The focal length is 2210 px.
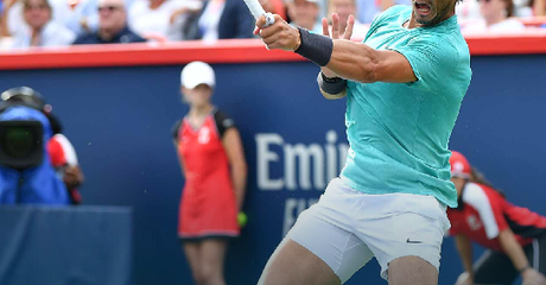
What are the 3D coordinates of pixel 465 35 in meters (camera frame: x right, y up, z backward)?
(1.13, 0.63, -12.95)

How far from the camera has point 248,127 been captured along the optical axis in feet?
46.1

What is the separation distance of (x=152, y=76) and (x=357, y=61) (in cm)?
716

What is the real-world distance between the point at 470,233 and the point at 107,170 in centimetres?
304

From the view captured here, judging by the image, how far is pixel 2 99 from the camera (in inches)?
559

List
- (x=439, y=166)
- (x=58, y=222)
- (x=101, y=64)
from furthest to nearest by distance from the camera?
(x=101, y=64) → (x=58, y=222) → (x=439, y=166)

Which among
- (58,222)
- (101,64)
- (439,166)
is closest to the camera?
(439,166)

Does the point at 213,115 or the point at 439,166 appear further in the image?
the point at 213,115

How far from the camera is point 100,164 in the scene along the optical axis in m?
14.9

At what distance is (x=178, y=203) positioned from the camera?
14481mm

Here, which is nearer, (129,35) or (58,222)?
(58,222)

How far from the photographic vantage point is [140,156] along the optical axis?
48.1ft

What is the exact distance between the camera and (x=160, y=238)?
47.7 ft

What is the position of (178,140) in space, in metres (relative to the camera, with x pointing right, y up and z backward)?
(-0.60, 0.01, -14.03)

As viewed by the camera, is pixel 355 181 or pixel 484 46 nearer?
pixel 355 181

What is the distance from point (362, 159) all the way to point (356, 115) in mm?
195

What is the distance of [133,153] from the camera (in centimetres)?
1472

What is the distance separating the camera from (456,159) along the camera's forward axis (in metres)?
12.8

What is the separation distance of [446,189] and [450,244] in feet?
14.9

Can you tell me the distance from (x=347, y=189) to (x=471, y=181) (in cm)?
429

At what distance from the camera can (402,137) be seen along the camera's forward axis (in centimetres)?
832

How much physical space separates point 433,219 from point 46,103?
706cm

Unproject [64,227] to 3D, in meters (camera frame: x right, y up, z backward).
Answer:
(-1.17, -0.48, -12.44)
